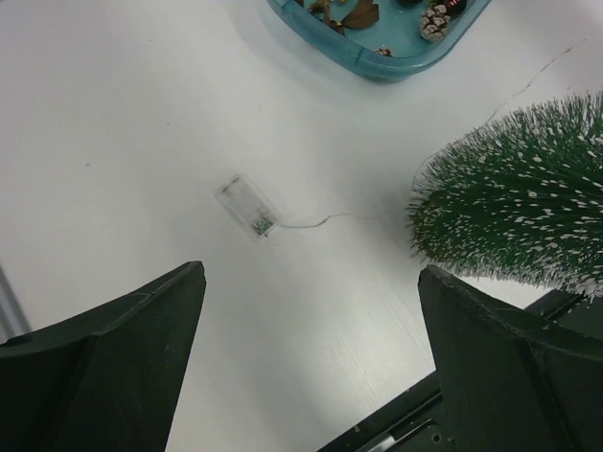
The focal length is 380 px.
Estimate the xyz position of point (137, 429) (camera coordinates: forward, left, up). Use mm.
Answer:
(95, 42, -52)

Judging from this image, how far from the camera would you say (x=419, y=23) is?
0.49 metres

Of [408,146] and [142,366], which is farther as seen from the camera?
[408,146]

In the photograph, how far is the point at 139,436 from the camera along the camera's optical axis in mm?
97

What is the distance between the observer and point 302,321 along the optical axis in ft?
1.42

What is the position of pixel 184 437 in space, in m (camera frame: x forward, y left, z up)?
(0.411, 0.129, -0.234)

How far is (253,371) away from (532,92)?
19.38 inches

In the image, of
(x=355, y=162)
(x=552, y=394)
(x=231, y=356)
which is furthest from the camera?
(x=355, y=162)

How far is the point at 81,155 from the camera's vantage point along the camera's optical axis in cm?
47.0

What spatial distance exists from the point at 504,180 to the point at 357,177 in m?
0.26

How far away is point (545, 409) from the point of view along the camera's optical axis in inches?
2.65

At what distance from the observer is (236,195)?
45.8cm

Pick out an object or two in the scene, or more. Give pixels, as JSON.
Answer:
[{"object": "small clear battery box", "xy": [246, 208]}]

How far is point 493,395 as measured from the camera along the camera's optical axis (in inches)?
3.43

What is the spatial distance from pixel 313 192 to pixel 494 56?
0.993ft

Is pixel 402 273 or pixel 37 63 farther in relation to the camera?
pixel 37 63

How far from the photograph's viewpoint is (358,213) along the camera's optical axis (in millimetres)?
453

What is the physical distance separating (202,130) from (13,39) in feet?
0.95
